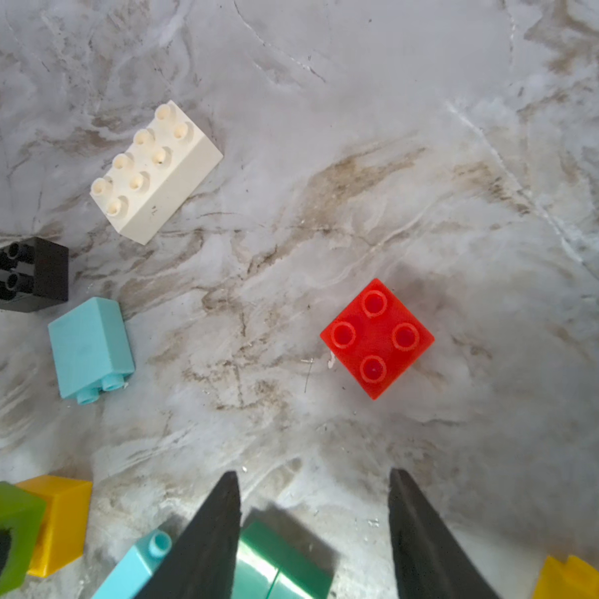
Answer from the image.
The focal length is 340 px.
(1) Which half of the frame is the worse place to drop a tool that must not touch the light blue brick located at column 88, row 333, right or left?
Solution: left
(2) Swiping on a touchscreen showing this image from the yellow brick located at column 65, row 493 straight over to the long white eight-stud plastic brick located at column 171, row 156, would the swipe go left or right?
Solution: right
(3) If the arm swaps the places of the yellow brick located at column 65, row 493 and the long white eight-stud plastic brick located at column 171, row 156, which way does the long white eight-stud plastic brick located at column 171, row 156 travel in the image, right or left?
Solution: left
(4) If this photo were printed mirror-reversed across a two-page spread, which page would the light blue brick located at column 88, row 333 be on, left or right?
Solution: right
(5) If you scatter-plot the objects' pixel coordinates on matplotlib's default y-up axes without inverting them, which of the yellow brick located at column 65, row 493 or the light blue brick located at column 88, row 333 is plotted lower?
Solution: the light blue brick
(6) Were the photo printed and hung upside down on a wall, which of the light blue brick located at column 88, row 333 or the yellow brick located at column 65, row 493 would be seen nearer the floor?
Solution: the light blue brick
